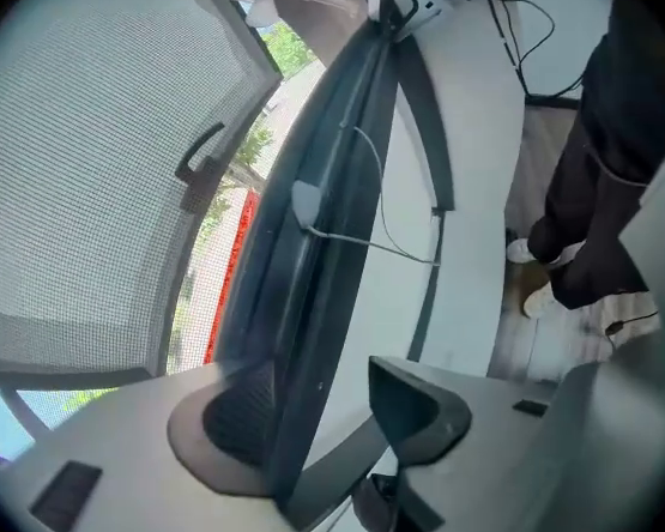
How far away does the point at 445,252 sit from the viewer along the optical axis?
2.602 ft

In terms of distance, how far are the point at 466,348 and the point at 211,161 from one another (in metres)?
1.036

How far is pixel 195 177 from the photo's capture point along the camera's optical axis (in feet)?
0.884

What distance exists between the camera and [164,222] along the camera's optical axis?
250 mm

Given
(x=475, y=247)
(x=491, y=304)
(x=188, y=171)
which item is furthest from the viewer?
(x=475, y=247)

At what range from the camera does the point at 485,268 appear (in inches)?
26.62

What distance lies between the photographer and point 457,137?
17.50 inches

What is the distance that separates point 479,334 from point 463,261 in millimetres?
334

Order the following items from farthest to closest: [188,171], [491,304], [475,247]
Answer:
1. [475,247]
2. [491,304]
3. [188,171]

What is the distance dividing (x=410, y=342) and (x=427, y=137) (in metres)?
0.808

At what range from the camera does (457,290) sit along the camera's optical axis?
723 mm

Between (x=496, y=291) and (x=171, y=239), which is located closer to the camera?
(x=171, y=239)

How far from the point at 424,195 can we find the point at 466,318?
570 mm

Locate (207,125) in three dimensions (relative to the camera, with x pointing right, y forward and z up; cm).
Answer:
(-25.0, 26.6, 28.6)

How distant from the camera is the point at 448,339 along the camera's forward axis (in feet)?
2.228

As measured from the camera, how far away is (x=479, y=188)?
0.614 meters

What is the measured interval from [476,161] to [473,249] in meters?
0.400

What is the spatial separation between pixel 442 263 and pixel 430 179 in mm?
387

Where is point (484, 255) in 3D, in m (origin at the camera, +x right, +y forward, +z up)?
(0.698, 0.691, 0.047)

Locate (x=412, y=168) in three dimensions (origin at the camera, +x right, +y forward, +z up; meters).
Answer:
(0.296, 0.590, 0.360)

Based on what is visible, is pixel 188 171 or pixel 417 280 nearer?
pixel 188 171

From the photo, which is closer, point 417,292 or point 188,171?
point 188,171

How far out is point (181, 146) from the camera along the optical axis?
0.782 feet
